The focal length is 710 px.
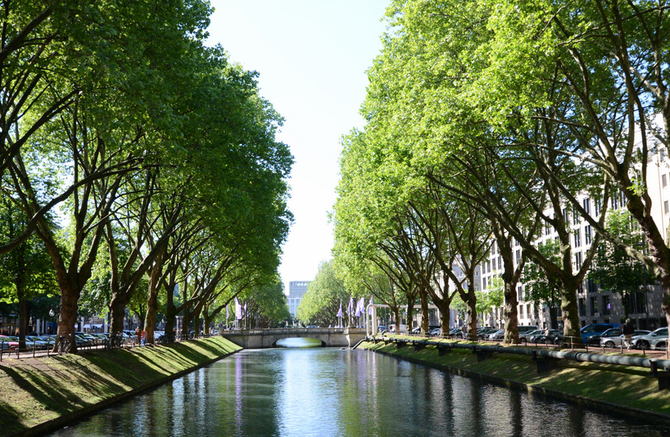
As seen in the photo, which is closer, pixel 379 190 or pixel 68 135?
pixel 68 135

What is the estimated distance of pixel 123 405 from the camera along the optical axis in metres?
28.9

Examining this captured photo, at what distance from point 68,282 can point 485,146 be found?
70.3 feet

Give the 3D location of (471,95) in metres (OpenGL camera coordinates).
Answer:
(4.78, 4.30, -25.36)

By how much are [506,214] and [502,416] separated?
1688 centimetres

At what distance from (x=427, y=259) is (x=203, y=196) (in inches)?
1354

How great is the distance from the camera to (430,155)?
2983 centimetres

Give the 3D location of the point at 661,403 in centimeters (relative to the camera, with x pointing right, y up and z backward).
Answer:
(1061, -607, -2306)

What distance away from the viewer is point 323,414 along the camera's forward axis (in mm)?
25474

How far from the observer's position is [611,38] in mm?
24015

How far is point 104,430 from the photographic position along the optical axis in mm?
21682

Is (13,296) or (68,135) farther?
(13,296)

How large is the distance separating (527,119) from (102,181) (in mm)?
20676

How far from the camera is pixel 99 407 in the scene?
87.9ft

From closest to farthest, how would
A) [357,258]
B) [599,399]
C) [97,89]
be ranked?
[97,89] → [599,399] → [357,258]

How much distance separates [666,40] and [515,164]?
46.2 feet

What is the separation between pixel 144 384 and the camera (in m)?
35.7

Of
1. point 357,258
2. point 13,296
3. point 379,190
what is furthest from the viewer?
point 357,258

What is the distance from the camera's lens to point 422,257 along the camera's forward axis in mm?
72494

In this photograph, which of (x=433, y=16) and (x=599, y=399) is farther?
(x=433, y=16)

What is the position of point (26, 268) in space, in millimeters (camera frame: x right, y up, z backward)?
(-19808, -3268, -44694)

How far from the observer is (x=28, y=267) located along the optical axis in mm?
44733

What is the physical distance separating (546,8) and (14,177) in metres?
21.8
